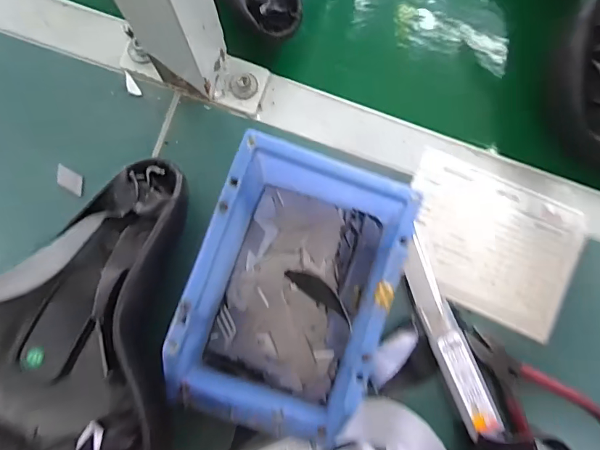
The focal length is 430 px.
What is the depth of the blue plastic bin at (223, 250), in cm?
28.7
